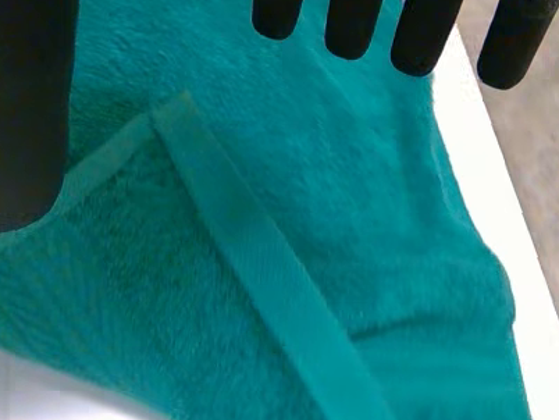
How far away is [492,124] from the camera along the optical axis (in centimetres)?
63.6

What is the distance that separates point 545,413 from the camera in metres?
0.445

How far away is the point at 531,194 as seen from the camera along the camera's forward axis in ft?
1.960

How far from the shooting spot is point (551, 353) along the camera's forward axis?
1.656ft

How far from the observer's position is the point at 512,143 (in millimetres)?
619

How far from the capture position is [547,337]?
51.2 centimetres

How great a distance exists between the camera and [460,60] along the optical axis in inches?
24.98

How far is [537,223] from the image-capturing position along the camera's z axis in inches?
23.18

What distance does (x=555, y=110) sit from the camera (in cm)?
59.2
